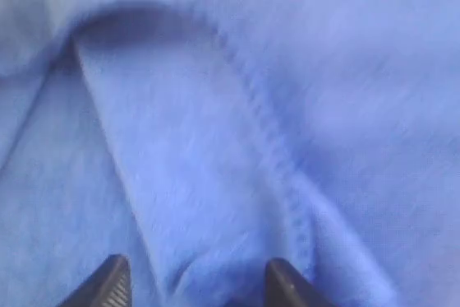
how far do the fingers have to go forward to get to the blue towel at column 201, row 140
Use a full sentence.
Projected onto the approach axis, the distance from the fingertips to the blue towel at column 201, row 140 comes to 5.1 centimeters.

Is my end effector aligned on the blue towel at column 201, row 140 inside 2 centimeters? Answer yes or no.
No

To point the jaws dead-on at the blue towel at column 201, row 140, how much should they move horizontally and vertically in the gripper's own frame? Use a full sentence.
It's 0.3 centimeters right and 3.2 centimeters up in the gripper's frame.

